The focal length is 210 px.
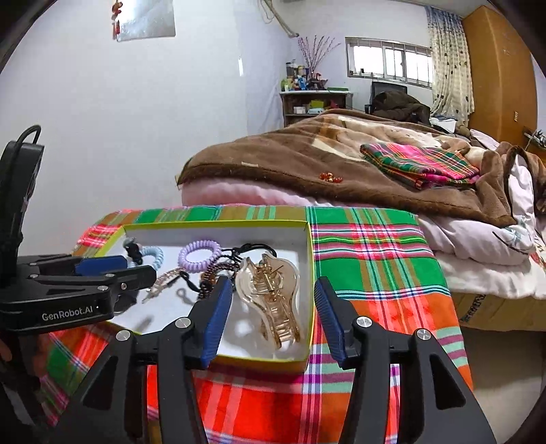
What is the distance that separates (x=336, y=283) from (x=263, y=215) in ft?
0.48

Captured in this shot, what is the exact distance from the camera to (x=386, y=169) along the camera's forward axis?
1.666ft

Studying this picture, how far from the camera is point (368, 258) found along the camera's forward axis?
0.21 metres

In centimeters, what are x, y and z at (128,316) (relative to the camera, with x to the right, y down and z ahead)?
(-15.5, 9.5, 17.4)

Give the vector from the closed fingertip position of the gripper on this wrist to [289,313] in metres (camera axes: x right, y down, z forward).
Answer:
(0.011, 0.021, 0.007)

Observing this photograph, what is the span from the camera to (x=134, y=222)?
12.89 inches

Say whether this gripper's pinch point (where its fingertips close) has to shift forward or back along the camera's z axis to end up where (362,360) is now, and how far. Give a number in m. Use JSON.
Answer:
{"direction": "back", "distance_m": 0.071}

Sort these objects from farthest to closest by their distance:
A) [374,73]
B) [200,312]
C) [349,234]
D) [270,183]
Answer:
[374,73] > [270,183] > [349,234] > [200,312]

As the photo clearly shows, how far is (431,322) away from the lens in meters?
0.14

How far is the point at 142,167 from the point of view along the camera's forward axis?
902mm

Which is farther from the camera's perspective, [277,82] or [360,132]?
[277,82]

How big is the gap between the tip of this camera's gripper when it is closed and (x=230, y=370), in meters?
0.08

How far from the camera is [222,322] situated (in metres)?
0.09

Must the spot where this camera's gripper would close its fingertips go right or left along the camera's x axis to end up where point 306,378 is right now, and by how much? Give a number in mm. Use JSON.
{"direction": "right", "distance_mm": 25}

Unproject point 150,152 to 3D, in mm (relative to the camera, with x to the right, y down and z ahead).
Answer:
(-635, -399, 915)

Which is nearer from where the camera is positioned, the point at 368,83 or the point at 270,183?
the point at 270,183

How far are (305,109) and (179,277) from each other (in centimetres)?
229.3

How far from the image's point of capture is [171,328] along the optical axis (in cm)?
7.2

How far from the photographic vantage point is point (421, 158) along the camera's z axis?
544 mm

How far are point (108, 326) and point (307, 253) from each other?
0.767ft

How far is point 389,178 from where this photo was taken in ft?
1.57

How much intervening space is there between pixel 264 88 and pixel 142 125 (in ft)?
4.33

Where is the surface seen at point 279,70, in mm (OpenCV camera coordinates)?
(86, -1717, 1813)

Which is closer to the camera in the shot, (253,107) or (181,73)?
(181,73)

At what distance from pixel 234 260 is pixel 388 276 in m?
0.17

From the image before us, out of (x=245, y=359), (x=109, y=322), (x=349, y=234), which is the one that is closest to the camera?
(x=245, y=359)

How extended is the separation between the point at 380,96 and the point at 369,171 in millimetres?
1878
